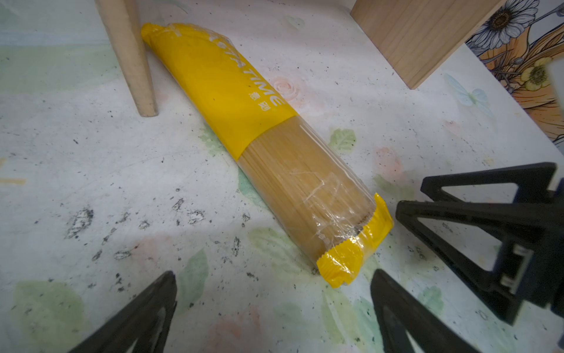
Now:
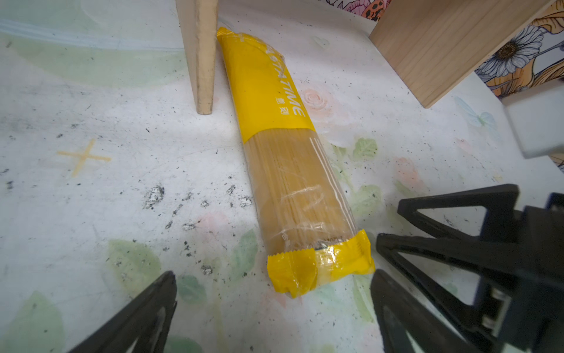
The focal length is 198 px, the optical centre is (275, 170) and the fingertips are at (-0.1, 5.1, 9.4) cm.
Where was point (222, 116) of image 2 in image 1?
[171, 117]
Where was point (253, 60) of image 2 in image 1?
[203, 53]
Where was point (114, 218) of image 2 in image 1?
[25, 255]
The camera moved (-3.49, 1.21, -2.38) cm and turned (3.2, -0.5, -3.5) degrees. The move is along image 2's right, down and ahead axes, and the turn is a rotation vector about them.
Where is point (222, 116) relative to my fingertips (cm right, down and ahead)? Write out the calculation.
Same point in image 1: (171, 117)
Lens distortion: small
Corrected for the turn = (171, 117) rotated by (-3.2, 0.5, 3.5) degrees = (178, 123)
Parallax in x = 178 - 222 = -44 px
Pixels from centre = 178 - 275 = -97 px
Depth = (focal length × move right - pixels from centre × move ahead) / parallax = (198 × (-3.49) - (-97) × (-2.38)) / (-44) = (-691.02 - 230.86) / (-44) = -921.88 / (-44) = 21.0 cm
Right of the camera ≈ -5.5 cm
Down from the camera ≈ -5.3 cm
From the fingertips = (right, down, depth) - fingertips = (-5.5, -5.3, 21.0) - (-0.1, 5.1, 9.4) = (-5.4, -10.4, 11.6) cm
Is that point where the fingertips would close? no
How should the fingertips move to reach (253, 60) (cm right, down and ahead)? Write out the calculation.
Same point in image 1: (203, 53)
Lens distortion: small
Corrected for the turn = (203, 53) rotated by (-3.2, 0.5, 3.5) degrees = (214, 64)
Parallax in x = 214 - 253 = -39 px
Pixels from centre = 214 - 275 = -61 px
Depth = (focal length × move right - pixels from centre × move ahead) / parallax = (198 × (-3.49) - (-61) × (-2.38)) / (-39) = (-691.02 - 145.18) / (-39) = -836.2 / (-39) = 21.4 cm
Right of the camera ≈ -2.3 cm
Down from the camera ≈ -11.1 cm
From the fingertips = (right, down, depth) - fingertips = (-2.3, -11.1, 21.4) - (-0.1, 5.1, 9.4) = (-2.2, -16.2, 12.0) cm
Is that point where the fingertips would close? no
